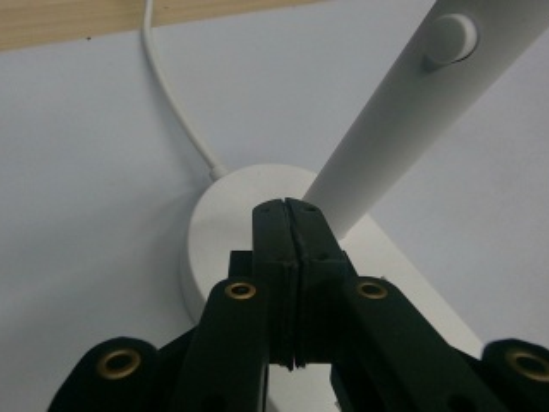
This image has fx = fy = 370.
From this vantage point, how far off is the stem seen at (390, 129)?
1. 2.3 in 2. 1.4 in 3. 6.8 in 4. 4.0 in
4
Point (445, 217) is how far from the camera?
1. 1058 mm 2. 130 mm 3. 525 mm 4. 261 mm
4
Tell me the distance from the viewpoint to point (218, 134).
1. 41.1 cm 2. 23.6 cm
2
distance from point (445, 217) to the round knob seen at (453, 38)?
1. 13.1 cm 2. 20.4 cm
2
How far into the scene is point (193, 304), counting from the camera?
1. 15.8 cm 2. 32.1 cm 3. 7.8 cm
1
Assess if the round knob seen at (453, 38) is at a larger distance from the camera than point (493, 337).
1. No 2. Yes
1
